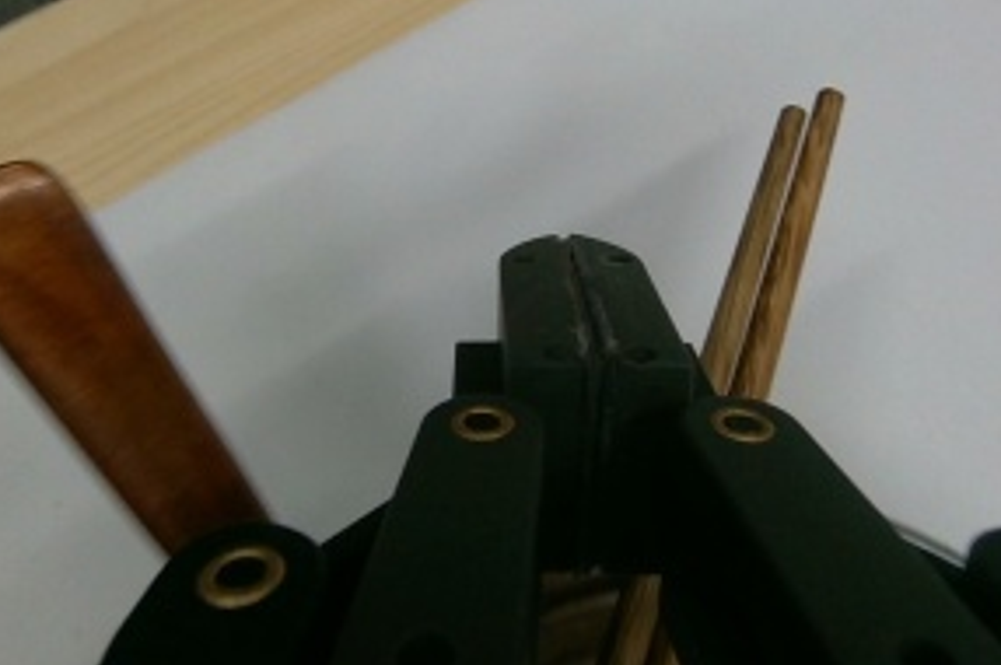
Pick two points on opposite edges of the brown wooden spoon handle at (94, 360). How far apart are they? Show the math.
Actual size ≈ 1.4 cm
Edge pixels: (43, 395), (147, 325)
Size in pixels = √((147 - 43)² + (395 - 325)²) = 125 px
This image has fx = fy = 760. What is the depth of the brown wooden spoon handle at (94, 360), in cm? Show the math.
Depth = focal length × actual size / size in pixels = 760 × 1.4 / 125 = 8.5 cm
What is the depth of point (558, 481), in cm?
8.0
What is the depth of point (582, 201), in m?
0.184
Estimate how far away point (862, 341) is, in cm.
16.9
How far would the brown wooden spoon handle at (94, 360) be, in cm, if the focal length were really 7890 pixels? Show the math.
Depth = focal length × actual size / size in pixels = 7890 × 1.4 / 125 = 88.4 cm
